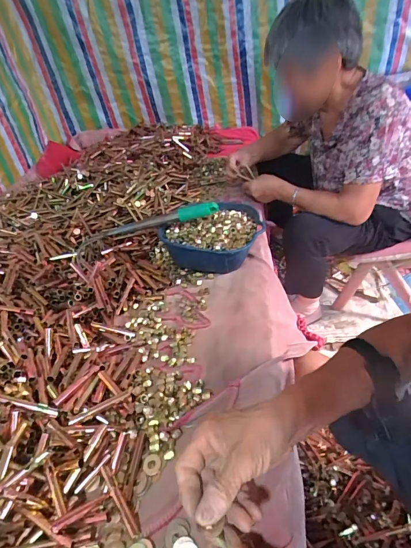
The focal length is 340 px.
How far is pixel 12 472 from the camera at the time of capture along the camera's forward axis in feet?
1.308

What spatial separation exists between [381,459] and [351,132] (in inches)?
28.99

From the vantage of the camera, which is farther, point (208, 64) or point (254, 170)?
point (208, 64)

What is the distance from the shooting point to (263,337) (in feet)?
1.918

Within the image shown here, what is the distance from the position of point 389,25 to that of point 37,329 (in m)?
1.876

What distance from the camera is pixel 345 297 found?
1216 mm

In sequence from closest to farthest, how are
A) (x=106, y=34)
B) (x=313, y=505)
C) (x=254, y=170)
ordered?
(x=313, y=505) < (x=254, y=170) < (x=106, y=34)

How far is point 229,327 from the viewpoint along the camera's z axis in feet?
2.019

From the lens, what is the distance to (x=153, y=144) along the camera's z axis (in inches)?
55.38

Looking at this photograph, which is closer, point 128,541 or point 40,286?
point 128,541

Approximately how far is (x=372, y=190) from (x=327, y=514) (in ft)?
2.403

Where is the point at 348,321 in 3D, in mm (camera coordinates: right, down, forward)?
(505, 167, 1200)

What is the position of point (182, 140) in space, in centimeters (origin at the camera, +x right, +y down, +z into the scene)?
(-10.0, -57.4, 146.5)

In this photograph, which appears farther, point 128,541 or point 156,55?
point 156,55

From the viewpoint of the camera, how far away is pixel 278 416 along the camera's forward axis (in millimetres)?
326

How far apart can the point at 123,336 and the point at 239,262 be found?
276mm

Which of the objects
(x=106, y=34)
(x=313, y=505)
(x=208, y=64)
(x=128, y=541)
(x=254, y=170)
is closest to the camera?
(x=128, y=541)

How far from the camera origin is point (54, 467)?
417 mm

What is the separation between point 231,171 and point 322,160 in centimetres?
28.4

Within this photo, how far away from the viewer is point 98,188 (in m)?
1.194

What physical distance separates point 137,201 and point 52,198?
1.519ft

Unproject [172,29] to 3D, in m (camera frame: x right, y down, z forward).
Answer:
(-0.138, -1.038, 1.445)

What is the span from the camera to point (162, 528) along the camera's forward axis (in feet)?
1.257
